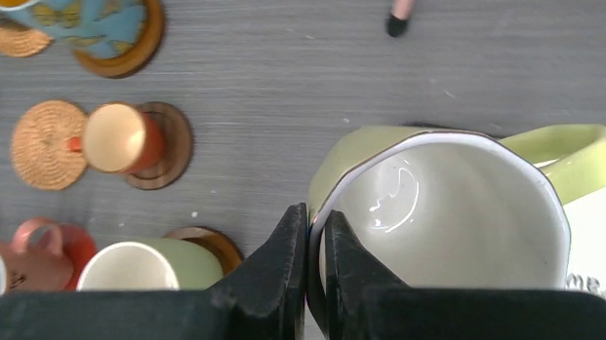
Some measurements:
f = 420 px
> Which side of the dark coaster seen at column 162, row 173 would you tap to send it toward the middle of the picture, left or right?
Left
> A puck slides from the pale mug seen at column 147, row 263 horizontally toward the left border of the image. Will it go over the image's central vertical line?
No
